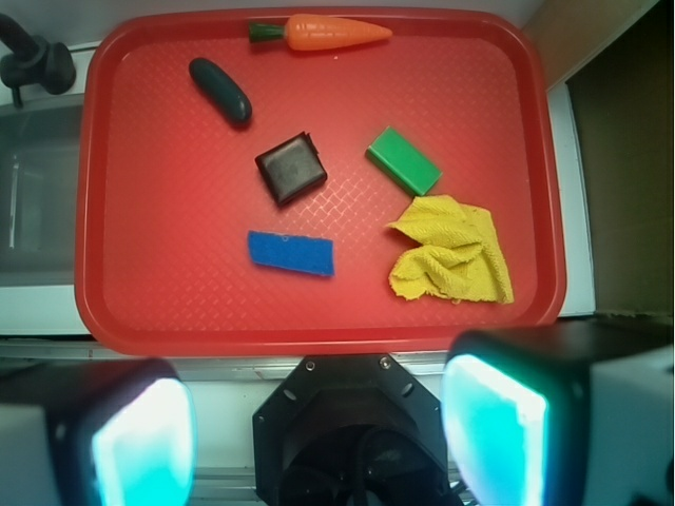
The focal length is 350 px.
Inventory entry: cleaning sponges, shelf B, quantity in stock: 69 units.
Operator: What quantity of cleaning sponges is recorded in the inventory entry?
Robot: 69 units.
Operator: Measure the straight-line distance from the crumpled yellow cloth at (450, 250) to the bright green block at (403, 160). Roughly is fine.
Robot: My estimate is 84 millimeters.
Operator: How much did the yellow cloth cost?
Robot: The price of the cloth cannot be determined from the photo.
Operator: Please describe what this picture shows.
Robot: A red tray holds a toy-like carrot, a dark green cucumber-shaped item, a black block, a green block, a blue piece of material and a crumpled yellow cloth, with parts of a robotic gripper visible at the bottom.
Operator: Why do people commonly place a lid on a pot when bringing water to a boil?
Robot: A lid traps heat and steam, so the water boils sooner.
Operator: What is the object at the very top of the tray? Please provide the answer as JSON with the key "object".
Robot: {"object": "carrot"}
